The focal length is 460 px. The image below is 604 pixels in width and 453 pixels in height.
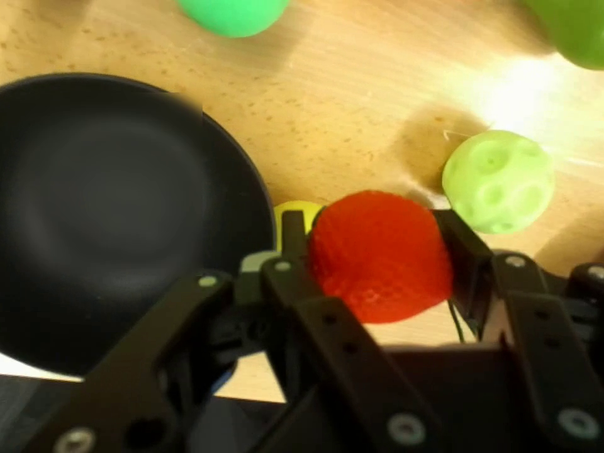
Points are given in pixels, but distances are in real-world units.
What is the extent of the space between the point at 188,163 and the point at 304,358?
208mm

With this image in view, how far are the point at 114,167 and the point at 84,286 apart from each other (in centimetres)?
8.4

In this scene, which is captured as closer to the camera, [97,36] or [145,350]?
[145,350]

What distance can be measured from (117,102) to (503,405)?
0.759 ft

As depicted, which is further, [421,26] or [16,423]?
[16,423]

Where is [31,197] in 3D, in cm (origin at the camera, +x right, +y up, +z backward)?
(-16.0, 1.7, -27.5)

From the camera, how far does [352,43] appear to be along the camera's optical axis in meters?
0.272

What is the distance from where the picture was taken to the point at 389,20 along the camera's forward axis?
0.885 feet

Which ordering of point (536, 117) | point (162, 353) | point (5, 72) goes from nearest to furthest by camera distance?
1. point (162, 353)
2. point (5, 72)
3. point (536, 117)

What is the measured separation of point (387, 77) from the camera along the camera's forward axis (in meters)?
0.284

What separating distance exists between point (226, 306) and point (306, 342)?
0.110 ft

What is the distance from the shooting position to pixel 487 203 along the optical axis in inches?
10.63

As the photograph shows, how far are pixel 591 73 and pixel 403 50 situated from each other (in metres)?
0.133

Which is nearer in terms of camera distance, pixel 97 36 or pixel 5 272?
pixel 97 36

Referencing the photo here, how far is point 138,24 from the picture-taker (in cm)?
24.8

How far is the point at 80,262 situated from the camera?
29.6cm

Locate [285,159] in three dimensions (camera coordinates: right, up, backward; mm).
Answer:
(-10, 43, -295)

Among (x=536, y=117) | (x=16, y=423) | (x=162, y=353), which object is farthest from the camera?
(x=16, y=423)

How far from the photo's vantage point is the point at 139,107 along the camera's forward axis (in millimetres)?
248

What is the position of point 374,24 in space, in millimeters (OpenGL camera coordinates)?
(42, 118, -269)

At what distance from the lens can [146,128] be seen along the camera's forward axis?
266mm

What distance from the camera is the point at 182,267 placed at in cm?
30.5

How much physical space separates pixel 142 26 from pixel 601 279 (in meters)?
0.241
